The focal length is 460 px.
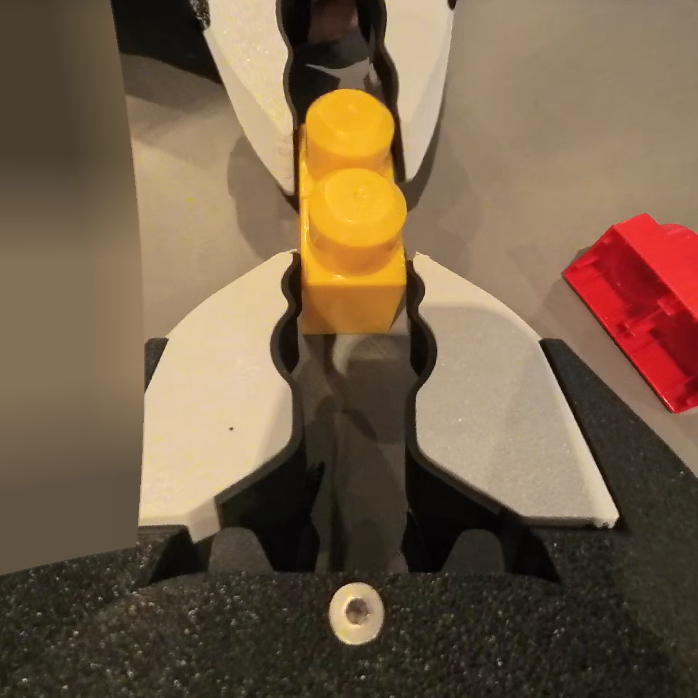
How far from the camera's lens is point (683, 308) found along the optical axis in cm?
14.6

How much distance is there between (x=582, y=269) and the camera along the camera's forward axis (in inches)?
6.98

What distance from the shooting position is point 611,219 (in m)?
0.196

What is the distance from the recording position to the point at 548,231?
0.191 m

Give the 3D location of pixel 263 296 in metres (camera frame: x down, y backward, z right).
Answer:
(-0.013, -0.105, -0.020)

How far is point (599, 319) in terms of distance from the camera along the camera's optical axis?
0.570 feet

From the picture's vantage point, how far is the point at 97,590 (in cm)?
5.8

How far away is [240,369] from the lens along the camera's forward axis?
8.7 centimetres

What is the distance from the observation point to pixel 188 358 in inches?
3.51

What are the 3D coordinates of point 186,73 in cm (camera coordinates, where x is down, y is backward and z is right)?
(-13.4, -20.7, -7.8)

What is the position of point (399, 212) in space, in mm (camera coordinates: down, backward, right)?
(-38, -119, 13)

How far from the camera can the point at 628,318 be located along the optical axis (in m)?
0.171
